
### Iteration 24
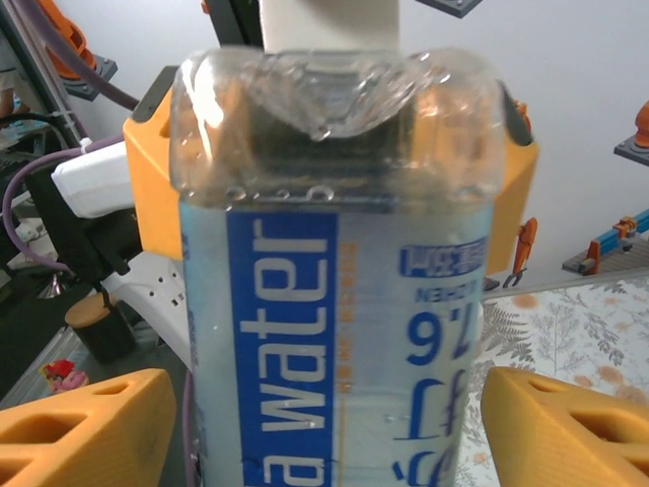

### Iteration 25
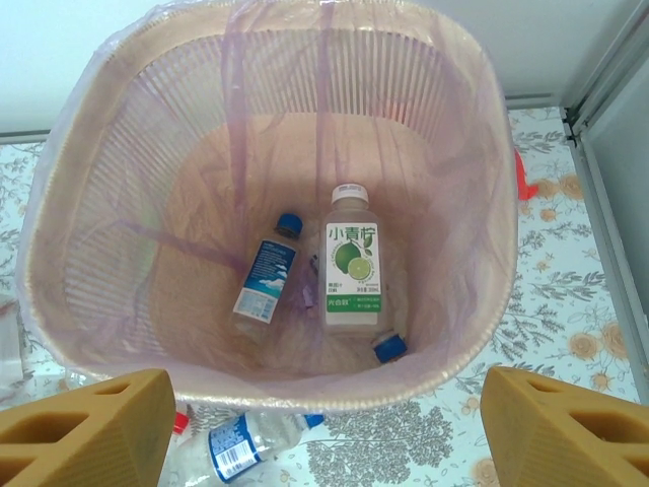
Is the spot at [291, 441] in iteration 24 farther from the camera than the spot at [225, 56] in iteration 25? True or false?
False.

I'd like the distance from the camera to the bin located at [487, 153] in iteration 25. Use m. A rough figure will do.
~0.22 m.

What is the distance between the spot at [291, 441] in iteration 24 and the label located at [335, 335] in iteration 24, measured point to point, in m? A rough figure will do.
~0.02 m.

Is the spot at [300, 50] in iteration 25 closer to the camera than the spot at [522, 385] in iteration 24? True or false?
False.

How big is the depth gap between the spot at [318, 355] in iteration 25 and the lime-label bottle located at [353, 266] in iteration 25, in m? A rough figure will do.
~0.06 m.

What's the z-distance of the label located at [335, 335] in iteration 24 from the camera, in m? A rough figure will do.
~0.06 m.

